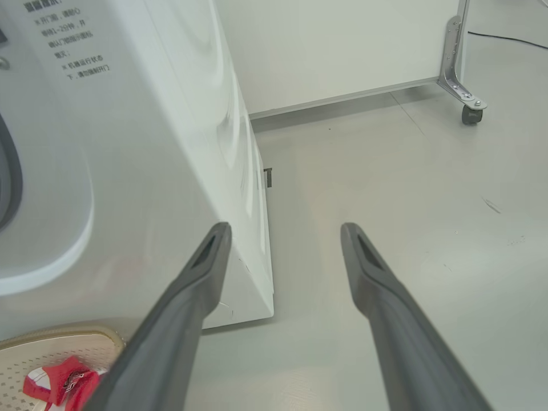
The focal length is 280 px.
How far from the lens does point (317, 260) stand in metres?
0.522

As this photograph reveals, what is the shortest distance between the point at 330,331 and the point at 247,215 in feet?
0.720

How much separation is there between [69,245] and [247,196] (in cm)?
22.5

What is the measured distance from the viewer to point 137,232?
0.872ft

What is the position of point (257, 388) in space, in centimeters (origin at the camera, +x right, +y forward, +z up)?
(-2.3, 39.3, -25.9)

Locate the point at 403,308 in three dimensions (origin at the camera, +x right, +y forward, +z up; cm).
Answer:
(3.2, 7.0, -2.6)

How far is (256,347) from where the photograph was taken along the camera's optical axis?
433 mm

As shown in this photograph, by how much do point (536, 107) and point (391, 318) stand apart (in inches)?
38.44

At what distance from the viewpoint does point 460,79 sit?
2.651 feet

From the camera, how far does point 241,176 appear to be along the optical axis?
405 mm

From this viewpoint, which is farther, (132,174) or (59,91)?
(132,174)

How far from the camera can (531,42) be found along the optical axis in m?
1.007

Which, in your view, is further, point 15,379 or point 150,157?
point 15,379

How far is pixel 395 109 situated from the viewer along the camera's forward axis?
84.0 centimetres

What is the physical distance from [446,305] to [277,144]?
588mm

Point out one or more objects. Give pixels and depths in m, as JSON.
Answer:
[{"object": "caster", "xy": [472, 112], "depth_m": 0.699}]

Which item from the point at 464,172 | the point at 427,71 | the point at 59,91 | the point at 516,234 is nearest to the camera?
the point at 59,91

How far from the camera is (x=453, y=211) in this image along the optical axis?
540 millimetres
